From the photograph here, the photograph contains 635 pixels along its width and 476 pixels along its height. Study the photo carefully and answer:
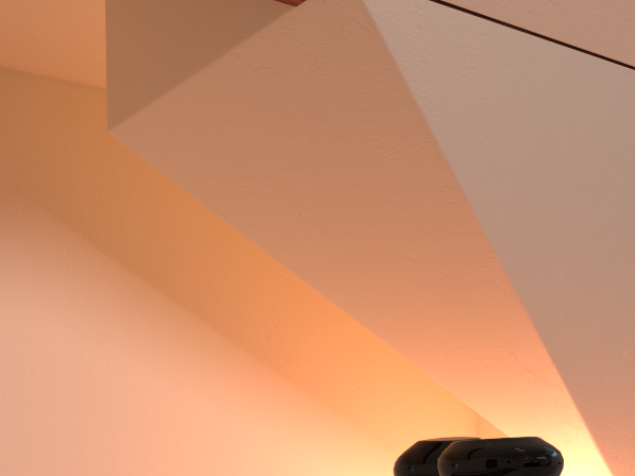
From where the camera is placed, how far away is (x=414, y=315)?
2.23 metres

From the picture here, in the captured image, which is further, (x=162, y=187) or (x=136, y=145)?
(x=162, y=187)

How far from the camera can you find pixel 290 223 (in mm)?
2089

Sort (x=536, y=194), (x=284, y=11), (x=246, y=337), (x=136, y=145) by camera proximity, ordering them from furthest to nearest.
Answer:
(x=246, y=337) → (x=136, y=145) → (x=536, y=194) → (x=284, y=11)

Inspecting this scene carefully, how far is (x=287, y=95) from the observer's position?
1736 mm

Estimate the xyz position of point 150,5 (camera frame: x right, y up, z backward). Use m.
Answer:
(-0.34, 0.48, -1.96)

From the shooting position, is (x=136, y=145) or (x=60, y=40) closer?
(x=136, y=145)

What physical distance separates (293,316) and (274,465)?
47 centimetres

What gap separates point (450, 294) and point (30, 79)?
131 cm

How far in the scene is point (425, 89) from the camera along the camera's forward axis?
5.37 ft

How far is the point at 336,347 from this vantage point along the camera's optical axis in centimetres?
303

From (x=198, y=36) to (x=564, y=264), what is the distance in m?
0.90

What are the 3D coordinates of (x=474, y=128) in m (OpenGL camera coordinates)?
(0.28, 0.19, -1.74)

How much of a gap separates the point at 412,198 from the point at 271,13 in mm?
469

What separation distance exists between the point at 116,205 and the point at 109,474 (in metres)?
0.75

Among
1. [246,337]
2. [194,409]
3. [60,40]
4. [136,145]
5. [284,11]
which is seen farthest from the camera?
[246,337]

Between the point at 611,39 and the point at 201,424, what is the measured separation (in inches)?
58.7

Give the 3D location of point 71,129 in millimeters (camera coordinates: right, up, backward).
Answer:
(-687, 306, -2617)

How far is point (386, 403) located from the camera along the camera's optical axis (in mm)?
3108

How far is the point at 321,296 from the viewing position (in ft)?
9.96

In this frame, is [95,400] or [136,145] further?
[95,400]

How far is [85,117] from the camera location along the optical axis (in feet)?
8.72

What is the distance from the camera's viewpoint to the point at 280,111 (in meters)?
1.78
